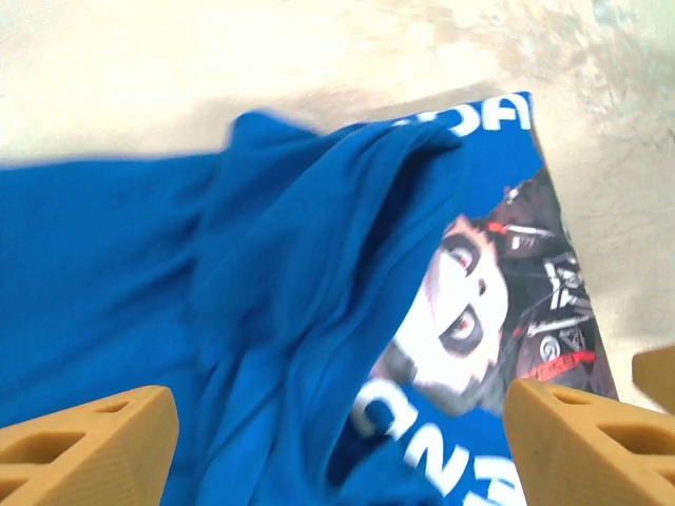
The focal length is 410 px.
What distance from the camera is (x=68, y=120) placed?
0.212 meters

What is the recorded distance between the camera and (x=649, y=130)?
279 millimetres

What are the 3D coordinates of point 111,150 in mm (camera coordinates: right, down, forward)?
(-116, -52, 213)

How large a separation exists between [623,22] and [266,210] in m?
0.299

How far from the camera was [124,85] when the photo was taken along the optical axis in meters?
0.220

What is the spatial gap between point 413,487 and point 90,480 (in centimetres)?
15.7

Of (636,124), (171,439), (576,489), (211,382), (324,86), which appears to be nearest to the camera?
(576,489)

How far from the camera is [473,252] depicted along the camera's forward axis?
20.2 centimetres

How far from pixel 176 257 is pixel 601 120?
0.282 metres

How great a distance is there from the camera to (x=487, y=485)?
190mm

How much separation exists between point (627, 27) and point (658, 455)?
34.0 centimetres

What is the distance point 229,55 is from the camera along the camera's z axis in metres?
0.234

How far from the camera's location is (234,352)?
0.619ft

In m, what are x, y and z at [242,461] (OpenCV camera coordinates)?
(-0.040, 0.092, 0.178)

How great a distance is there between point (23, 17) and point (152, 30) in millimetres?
64

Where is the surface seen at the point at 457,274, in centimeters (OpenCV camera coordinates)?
(6.0, 1.2, 19.9)

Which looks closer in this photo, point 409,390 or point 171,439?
point 171,439

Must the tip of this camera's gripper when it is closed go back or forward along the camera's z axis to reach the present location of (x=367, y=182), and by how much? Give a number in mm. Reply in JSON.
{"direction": "forward", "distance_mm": 71}

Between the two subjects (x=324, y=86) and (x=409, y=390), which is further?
(x=324, y=86)

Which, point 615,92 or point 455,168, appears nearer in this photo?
point 455,168

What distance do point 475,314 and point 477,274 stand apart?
0.019 m

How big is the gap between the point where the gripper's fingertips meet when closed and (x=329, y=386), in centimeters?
8.9

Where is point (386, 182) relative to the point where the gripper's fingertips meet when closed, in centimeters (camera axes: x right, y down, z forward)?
(2.1, -6.1, 7.1)

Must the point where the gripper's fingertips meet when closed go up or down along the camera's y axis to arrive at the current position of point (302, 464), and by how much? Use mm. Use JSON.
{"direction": "down", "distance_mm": 59}

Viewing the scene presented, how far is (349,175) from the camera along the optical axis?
16.5cm

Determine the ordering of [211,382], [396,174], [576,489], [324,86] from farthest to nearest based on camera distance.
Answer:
[324,86] > [211,382] > [396,174] > [576,489]

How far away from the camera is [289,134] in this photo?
0.633 ft
